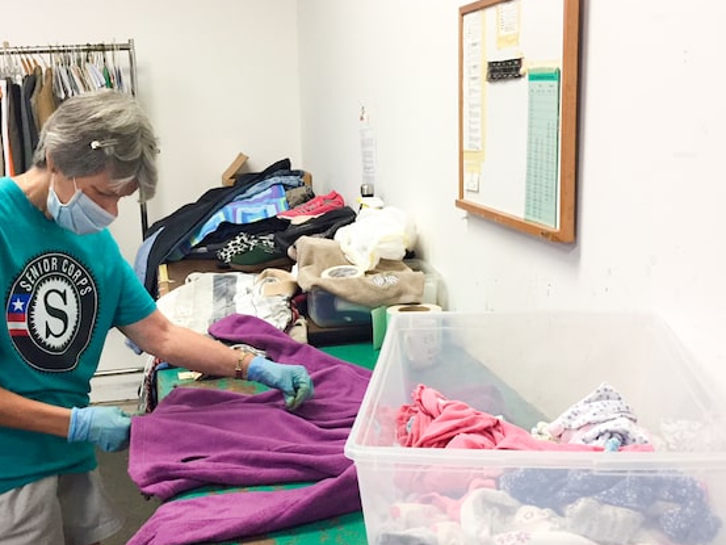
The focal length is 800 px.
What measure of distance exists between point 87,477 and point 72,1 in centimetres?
305

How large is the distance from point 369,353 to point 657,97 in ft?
3.48

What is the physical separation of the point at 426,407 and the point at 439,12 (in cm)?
112

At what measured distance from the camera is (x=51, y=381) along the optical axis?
1.57 meters

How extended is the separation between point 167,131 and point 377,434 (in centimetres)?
349

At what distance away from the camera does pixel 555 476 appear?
827 mm

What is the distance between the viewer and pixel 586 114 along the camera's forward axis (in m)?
1.34

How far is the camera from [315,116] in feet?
12.6

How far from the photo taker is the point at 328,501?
122 cm

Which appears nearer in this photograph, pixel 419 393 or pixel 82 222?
pixel 419 393

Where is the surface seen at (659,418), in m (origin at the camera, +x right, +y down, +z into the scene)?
(0.43, 0.21, 1.20)

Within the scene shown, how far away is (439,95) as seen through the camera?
6.58 ft

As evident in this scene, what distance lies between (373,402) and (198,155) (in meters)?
3.44

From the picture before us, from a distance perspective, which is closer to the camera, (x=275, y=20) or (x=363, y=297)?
(x=363, y=297)

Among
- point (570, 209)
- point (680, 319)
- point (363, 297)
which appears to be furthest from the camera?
point (363, 297)

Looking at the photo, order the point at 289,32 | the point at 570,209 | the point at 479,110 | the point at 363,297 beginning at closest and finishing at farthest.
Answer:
the point at 570,209 < the point at 479,110 < the point at 363,297 < the point at 289,32

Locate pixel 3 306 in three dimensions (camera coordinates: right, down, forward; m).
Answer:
(-0.68, 0.06, 1.45)

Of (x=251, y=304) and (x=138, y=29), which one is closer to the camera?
(x=251, y=304)

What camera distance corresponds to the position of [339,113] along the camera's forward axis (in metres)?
3.25

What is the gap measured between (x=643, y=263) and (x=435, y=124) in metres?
0.94

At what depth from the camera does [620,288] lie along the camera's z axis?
1287 mm

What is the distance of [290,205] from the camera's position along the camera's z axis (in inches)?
135

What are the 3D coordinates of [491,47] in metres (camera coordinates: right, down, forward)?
(0.25, -0.44, 1.61)
